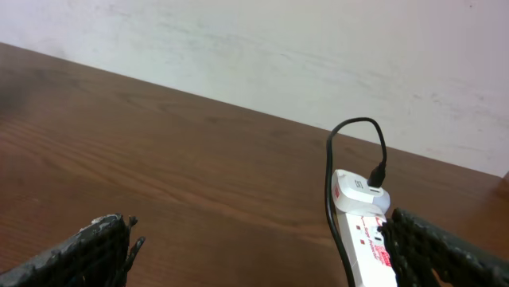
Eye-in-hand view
1. Along the approach direction, how far is the white adapter seen at (355, 190) past the fingertips in cm?
20.5
2. For alignment with the white adapter seen at (355, 190), is a rightward move of the end effector required? (Y/N)
Y
